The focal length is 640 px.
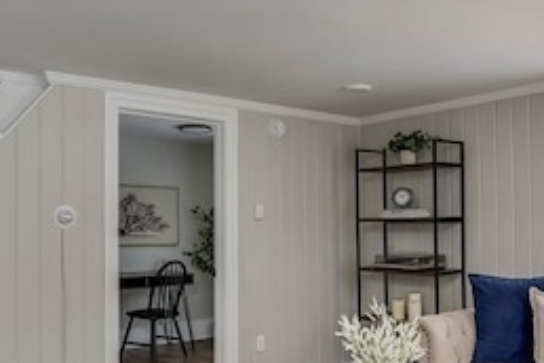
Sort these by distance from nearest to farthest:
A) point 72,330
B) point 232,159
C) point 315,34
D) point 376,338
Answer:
point 376,338 → point 315,34 → point 72,330 → point 232,159

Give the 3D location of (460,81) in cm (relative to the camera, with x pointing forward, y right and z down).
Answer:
(415, 124, -65)

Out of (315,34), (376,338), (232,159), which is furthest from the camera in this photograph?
(232,159)

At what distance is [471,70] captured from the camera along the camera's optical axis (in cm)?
387

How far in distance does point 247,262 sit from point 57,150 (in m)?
1.57

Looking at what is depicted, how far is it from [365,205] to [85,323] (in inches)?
99.2

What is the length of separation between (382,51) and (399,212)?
1802mm

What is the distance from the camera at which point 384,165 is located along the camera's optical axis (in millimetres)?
5081

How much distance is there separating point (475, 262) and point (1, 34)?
337cm

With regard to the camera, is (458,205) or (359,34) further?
(458,205)

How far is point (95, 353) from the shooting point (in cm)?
403

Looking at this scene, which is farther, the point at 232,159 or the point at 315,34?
the point at 232,159

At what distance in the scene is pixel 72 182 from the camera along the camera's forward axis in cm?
399

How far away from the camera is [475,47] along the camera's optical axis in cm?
336

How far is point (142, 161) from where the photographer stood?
22.6 feet

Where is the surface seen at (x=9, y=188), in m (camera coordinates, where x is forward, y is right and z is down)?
(3.77, -1.50, 0.05)

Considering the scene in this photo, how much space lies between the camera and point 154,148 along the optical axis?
6.99 meters

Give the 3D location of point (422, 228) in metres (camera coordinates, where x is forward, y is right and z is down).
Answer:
(5.00, 1.20, 0.38)

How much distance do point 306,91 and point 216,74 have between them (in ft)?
2.56

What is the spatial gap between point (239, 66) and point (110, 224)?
51.6 inches

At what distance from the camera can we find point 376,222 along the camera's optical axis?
5363 mm

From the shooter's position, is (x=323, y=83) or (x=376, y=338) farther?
(x=323, y=83)

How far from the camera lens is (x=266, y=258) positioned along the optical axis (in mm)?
4854
